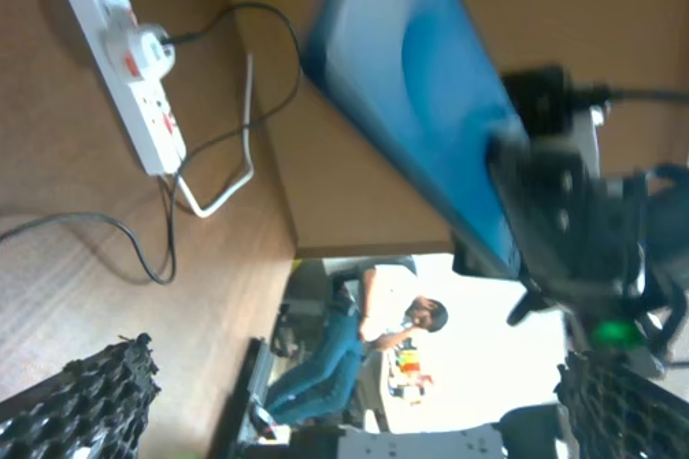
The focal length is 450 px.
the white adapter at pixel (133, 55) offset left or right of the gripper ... left 21.3 cm
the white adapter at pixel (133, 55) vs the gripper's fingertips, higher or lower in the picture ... higher
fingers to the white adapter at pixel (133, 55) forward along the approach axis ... 35.3 cm
